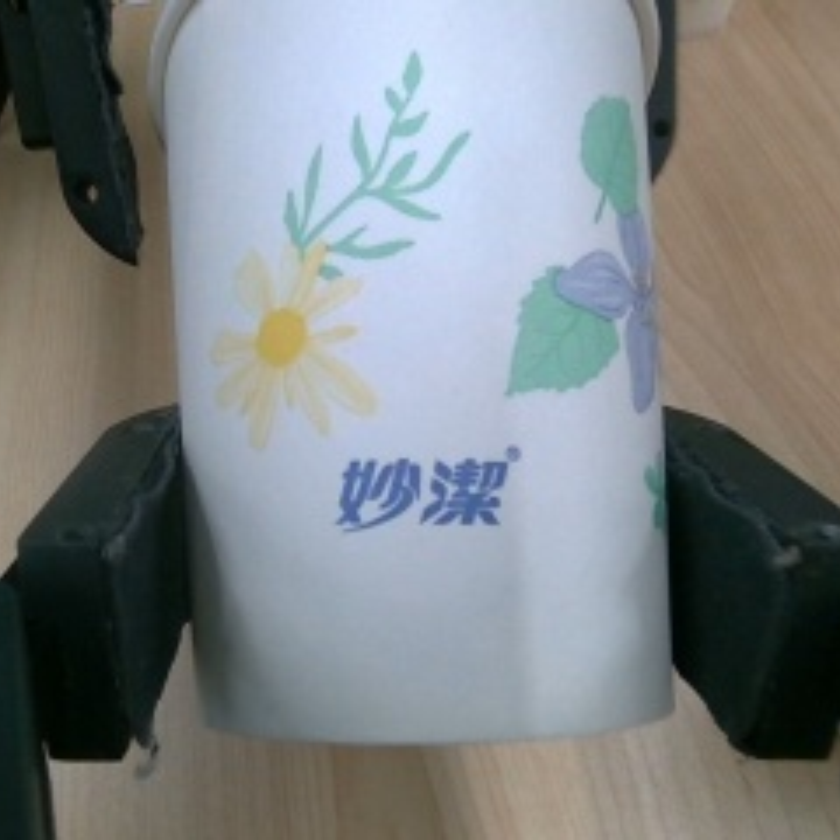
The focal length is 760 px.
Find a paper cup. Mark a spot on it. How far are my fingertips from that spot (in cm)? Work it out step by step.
Where the fingertips would meet: pixel (408, 463), depth ~ 11.2 cm
Paper cup: pixel (407, 148), depth ~ 7.4 cm
Ahead = object depth - fingertip depth = 7.4 - 11.2 = -3.8 cm
Right of the fingertips ~ -0.3 cm
Down from the fingertips ~ -3.3 cm
Distance = sqrt(ahead**2 + right**2 + down**2) = sqrt((-3.8)**2 + (-0.3)**2 + (-3.3)**2) = 5.0 cm
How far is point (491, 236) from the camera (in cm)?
7.4
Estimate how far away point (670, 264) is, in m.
0.254
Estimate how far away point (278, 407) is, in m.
0.077
